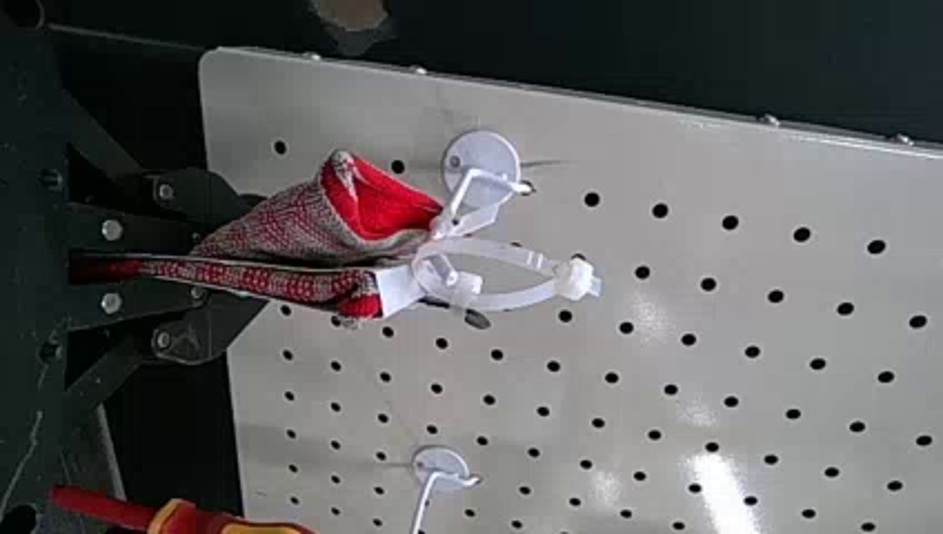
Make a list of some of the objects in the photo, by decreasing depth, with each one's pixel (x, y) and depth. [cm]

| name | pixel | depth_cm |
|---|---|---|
| white wall hook | [439, 470] | 27.8 |
| white metal pegboard | [759, 350] | 21.9 |
| white wall hook | [481, 170] | 20.7 |

